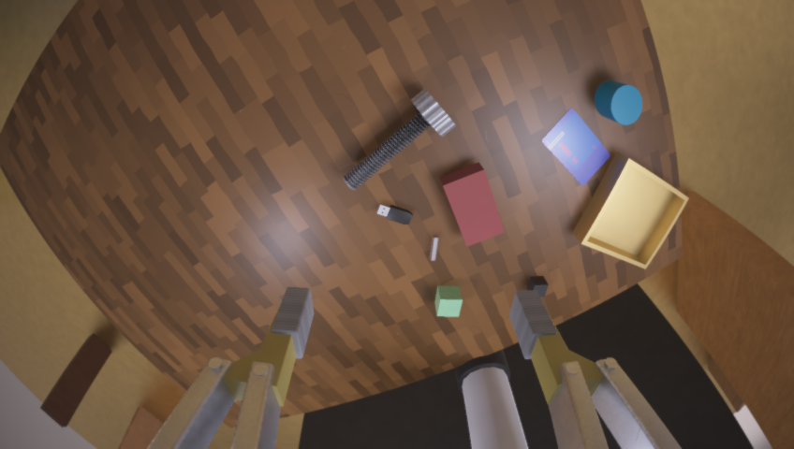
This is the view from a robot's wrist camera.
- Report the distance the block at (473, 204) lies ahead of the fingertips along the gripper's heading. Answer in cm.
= 24.2
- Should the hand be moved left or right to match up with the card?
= right
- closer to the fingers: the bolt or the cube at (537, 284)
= bolt
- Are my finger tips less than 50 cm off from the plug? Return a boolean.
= True
